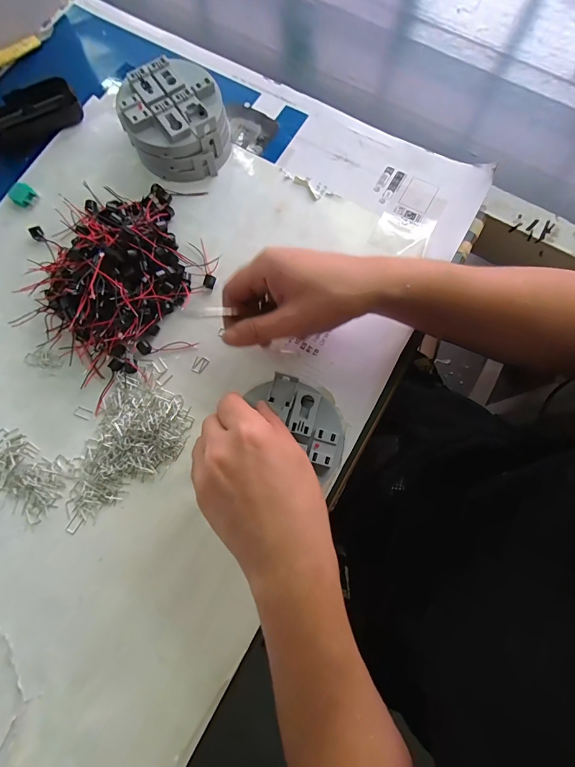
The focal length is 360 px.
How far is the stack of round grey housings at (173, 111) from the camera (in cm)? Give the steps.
Edges: (173, 57), (173, 182)
Physical size ≈ 13.1 cm
Size in pixels = 182 − 57 = 125 px
Depth = focal length × physical size / size in pixels = 360 × 13.1 / 125 = 37.7 cm
